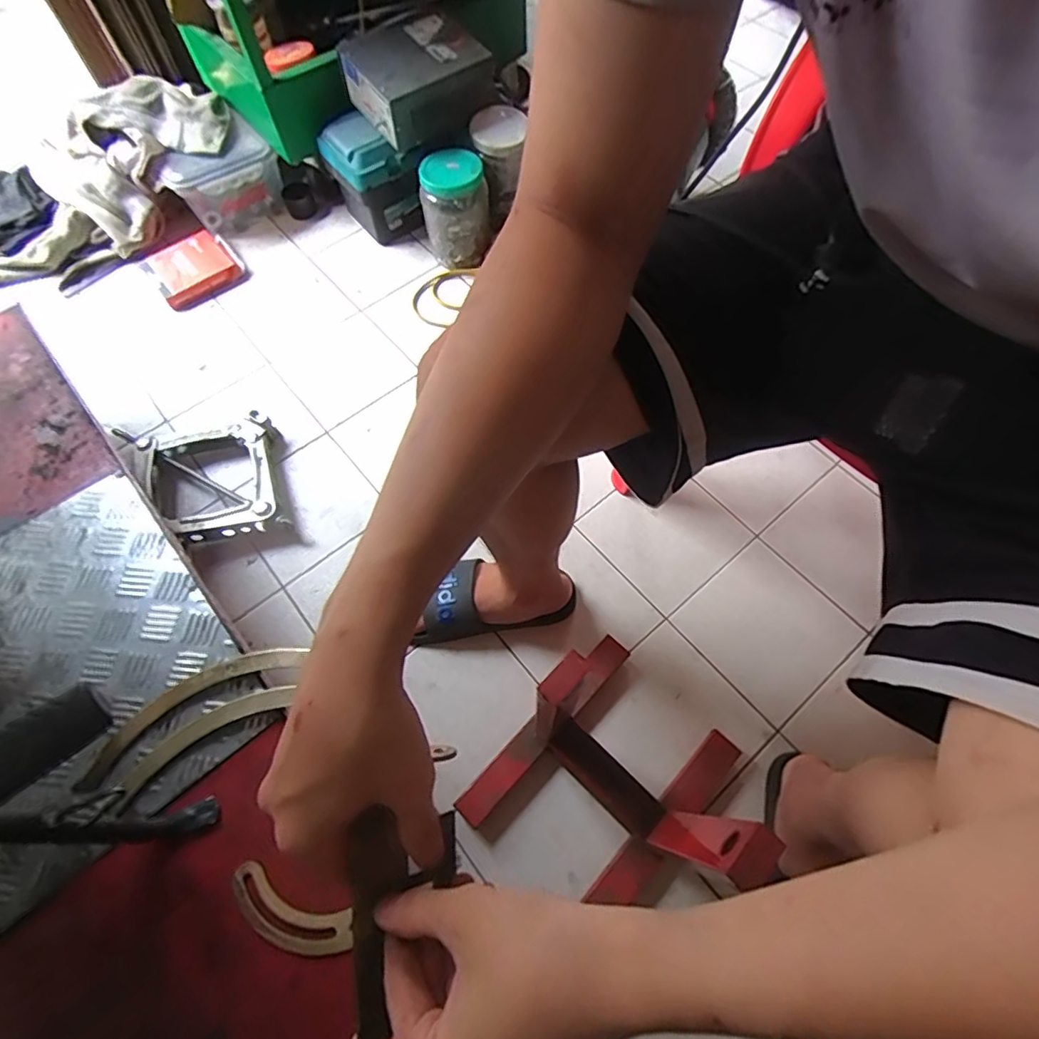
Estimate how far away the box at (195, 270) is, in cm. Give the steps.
Edge pixels: (159, 290), (233, 252)
True size: about 16.2 cm
Size in pixels = sqrt((233 - 159)^2 + (290 - 252)^2) = 83 px
Focal length: about 560 px
Depth = focal length * true size / size in pixels = 560 * 16.2 / 83 = 109.3 cm
